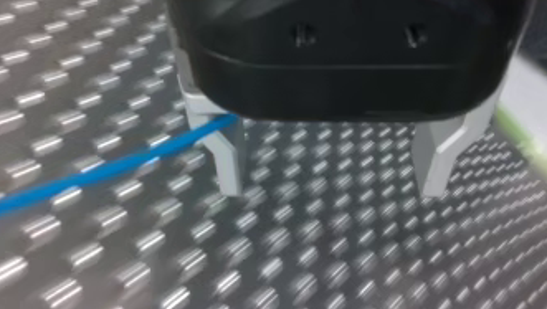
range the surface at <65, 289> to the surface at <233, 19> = 91 mm
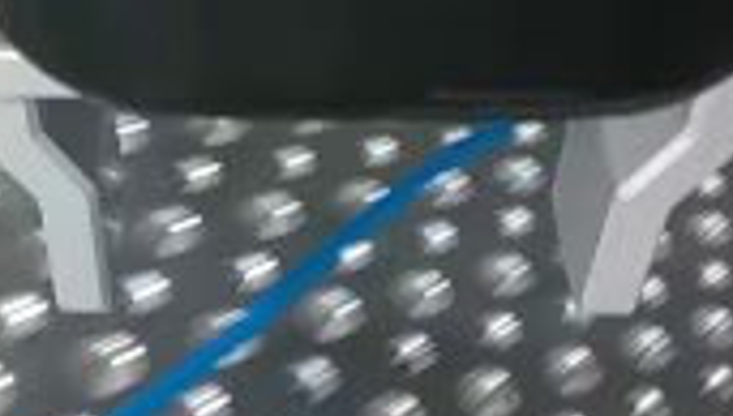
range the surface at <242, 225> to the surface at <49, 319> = 40 mm
